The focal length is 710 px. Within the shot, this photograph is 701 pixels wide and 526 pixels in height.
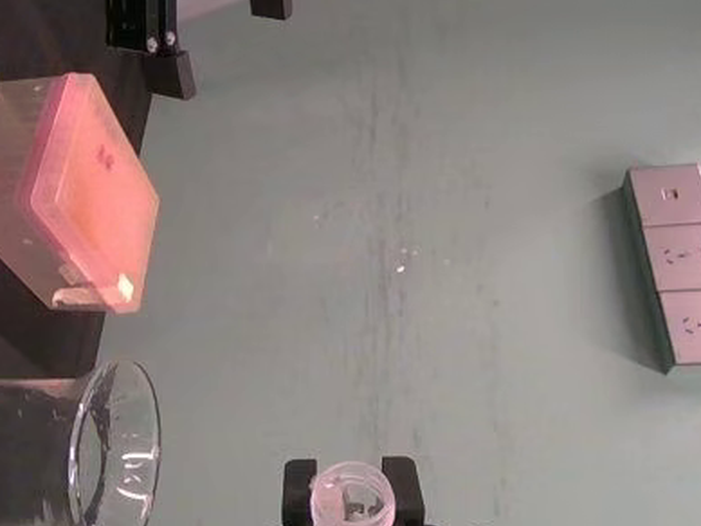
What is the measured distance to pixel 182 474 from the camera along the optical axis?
792mm

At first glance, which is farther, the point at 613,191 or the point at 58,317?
the point at 613,191

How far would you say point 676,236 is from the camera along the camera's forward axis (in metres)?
0.85

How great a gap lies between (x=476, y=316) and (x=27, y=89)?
608mm

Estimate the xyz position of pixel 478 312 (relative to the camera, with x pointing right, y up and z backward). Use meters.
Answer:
(0.151, -0.058, -0.856)

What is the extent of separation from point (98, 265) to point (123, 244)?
0.089ft

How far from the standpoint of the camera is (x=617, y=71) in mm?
1007

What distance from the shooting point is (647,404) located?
786mm

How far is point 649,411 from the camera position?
0.78m

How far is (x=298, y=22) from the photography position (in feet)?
3.63

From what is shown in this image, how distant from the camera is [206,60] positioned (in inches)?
42.84

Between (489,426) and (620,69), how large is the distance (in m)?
0.55

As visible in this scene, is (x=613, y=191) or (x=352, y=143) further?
(x=352, y=143)

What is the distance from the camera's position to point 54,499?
137 millimetres

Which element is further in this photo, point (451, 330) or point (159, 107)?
point (159, 107)

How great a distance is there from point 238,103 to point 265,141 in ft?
0.28

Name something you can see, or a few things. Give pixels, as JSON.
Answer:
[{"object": "slim clear plastic test tube", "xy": [352, 505]}]

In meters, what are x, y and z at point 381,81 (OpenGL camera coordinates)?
(0.044, 0.266, -1.033)
